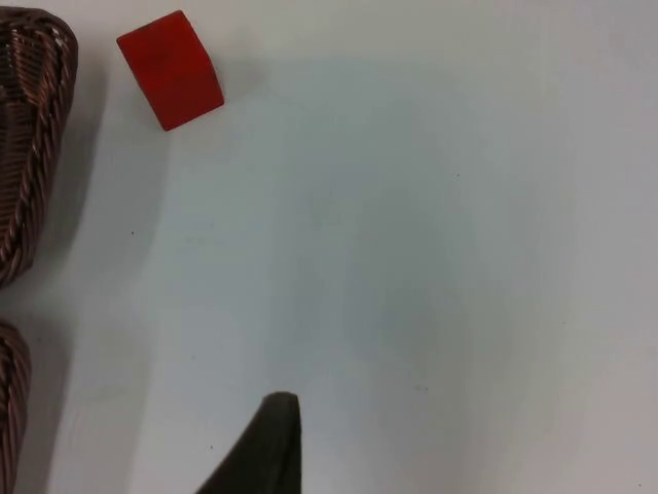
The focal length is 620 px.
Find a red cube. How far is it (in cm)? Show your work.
Pixel: (171, 69)
Edges: (139, 86), (207, 53)
Size in the image = sqrt((207 - 139)**2 + (86 - 53)**2) = 76 px
Actual size ~ 4.9 cm
Distance = focal length * actual size / size in the image = 620 * 4.9 / 76 = 40.0 cm
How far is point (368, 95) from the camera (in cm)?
46.0
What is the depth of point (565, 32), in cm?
47.6
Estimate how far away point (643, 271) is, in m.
0.41
